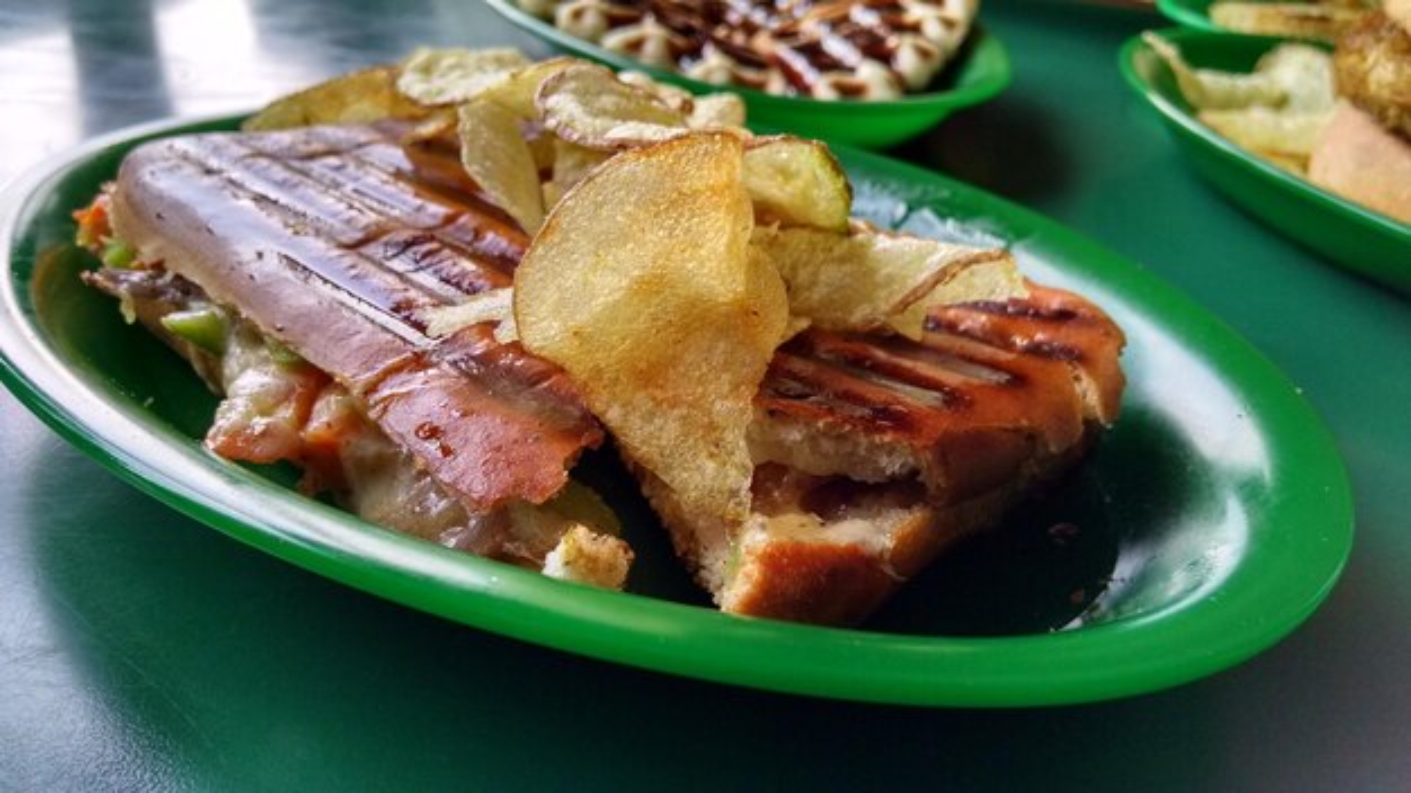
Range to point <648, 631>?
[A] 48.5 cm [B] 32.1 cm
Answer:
B
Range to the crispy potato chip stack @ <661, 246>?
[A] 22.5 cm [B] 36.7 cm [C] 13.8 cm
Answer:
B
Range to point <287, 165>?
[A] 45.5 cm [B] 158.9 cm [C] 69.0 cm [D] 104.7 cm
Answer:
A
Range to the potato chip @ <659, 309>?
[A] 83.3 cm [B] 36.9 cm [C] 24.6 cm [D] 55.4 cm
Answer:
B
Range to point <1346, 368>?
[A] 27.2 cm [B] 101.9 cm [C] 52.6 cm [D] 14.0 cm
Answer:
C
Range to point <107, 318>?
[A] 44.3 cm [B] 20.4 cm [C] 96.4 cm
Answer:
A
